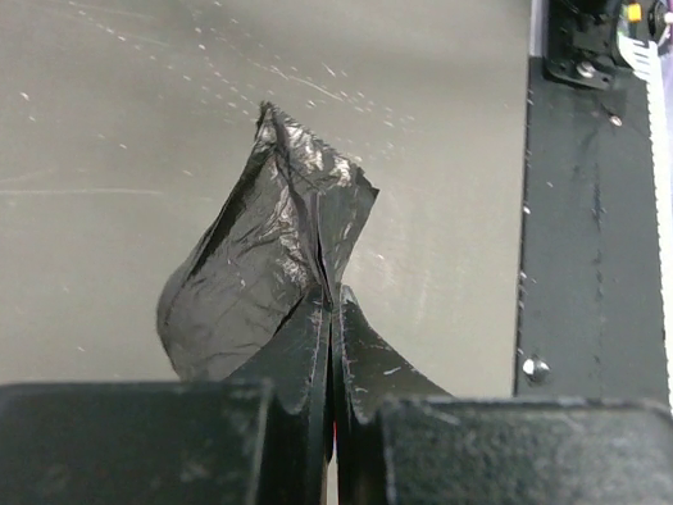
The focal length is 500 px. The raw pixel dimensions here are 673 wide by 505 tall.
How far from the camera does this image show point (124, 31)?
0.368 meters

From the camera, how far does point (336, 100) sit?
386mm

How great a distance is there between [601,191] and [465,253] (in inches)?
5.28

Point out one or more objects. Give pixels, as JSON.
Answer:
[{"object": "glossy film", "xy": [264, 259]}]

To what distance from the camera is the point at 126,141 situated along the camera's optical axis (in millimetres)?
343

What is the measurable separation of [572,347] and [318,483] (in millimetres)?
342

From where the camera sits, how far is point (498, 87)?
1.382 ft

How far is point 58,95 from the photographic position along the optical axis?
0.343 meters

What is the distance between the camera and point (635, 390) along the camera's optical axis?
356mm

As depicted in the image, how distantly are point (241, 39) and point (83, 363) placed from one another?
26.2cm

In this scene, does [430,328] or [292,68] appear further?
[292,68]

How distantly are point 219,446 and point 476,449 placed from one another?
0.016m

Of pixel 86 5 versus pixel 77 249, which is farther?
pixel 86 5

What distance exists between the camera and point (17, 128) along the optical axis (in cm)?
33.1

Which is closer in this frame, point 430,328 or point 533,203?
point 430,328

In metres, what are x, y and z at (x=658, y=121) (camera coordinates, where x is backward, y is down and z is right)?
(-0.437, -0.116, 0.283)

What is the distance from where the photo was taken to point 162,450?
0.105ft

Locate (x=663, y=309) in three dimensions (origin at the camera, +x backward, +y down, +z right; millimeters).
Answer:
(-380, 43, 247)
